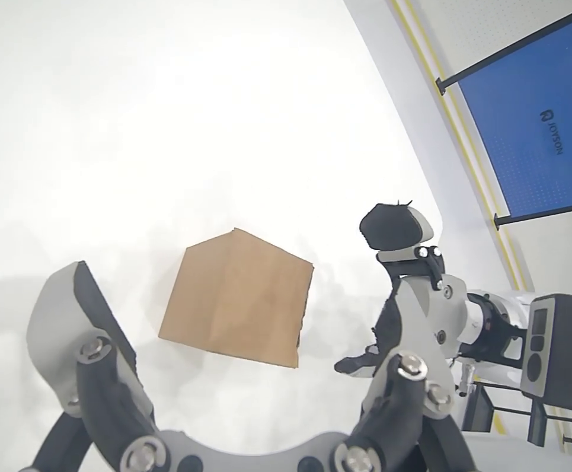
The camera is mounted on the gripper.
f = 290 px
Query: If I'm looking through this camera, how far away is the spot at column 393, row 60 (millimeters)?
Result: ~2322 millimeters
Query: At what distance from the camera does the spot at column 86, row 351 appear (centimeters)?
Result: ~6.6 centimeters
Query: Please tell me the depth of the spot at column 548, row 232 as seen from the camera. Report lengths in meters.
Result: ~2.934 meters
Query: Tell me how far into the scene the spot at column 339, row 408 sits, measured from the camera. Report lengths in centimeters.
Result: ~34.0 centimeters
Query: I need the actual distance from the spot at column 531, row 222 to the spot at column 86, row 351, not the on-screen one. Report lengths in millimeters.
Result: ~3841 millimeters
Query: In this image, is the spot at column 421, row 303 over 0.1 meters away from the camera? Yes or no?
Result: yes
